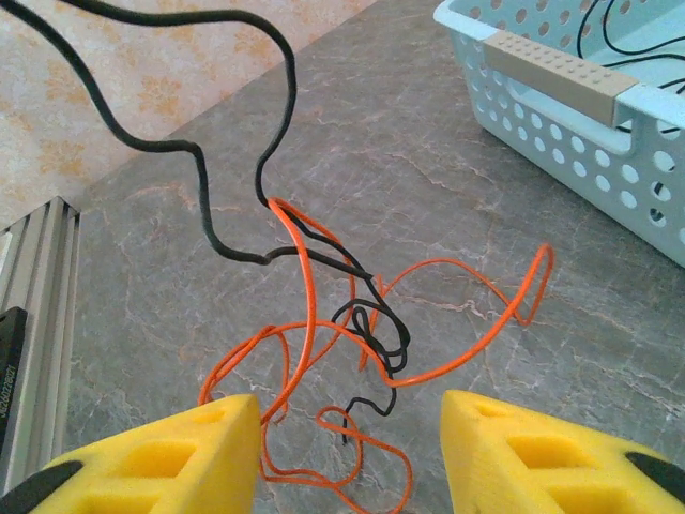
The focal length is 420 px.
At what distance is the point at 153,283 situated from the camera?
326 mm

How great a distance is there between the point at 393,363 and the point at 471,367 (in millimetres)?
37

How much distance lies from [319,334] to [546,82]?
162mm

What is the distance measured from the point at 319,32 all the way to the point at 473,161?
1.288 feet

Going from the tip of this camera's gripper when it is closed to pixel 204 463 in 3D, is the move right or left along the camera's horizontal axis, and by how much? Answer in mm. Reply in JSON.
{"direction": "left", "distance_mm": 22}

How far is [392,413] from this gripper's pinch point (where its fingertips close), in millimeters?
102

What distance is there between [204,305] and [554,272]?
0.216 metres

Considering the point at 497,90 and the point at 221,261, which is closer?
the point at 497,90

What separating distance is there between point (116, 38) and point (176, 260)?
308 mm

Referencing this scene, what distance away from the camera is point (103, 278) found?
1.181 feet

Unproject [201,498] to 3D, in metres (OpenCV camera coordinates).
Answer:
(-0.021, 0.036, 0.061)

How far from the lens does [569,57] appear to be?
0.527ft

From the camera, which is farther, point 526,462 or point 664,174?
point 664,174

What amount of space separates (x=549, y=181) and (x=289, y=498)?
0.692ft

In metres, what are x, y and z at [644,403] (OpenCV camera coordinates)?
(0.110, 0.055, 0.153)

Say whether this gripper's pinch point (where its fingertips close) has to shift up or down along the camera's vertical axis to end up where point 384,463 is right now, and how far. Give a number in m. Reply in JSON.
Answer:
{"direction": "down", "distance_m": 0.053}

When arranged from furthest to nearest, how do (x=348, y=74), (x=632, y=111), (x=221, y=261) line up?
(x=348, y=74) > (x=221, y=261) > (x=632, y=111)

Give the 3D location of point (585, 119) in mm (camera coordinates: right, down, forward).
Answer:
(103, -58, 179)

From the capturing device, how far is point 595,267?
19.4 centimetres

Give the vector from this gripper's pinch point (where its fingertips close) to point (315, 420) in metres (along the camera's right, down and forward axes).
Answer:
(-0.015, 0.044, 0.106)

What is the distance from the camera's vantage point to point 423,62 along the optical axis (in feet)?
1.261

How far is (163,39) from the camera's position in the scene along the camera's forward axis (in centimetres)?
48.7

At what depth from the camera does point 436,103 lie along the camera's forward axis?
0.333 m

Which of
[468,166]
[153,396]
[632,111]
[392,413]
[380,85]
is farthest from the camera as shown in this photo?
[380,85]

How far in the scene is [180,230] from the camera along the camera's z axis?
0.361 meters

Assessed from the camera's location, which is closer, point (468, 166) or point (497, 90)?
point (497, 90)

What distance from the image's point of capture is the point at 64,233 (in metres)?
0.468
